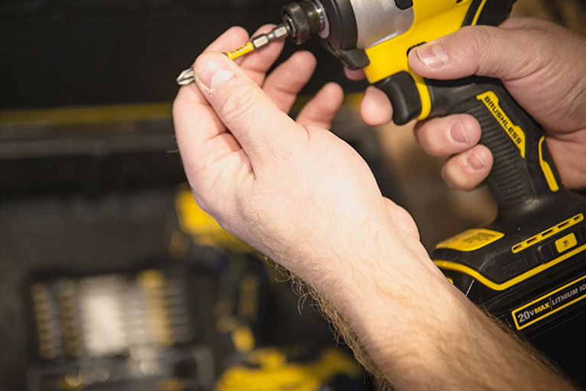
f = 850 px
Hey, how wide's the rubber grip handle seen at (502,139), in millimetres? 31 millimeters.
